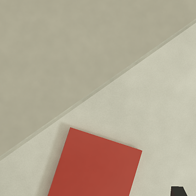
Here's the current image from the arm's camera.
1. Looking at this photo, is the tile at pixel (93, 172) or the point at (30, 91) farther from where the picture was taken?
the point at (30, 91)
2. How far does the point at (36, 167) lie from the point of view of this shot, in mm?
about 214 millimetres
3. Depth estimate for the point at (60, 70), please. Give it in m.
about 1.035 metres
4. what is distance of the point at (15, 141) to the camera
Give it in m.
about 0.989 metres
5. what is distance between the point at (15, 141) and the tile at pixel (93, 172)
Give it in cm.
about 83.2 centimetres
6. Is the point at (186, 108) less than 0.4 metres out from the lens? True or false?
true
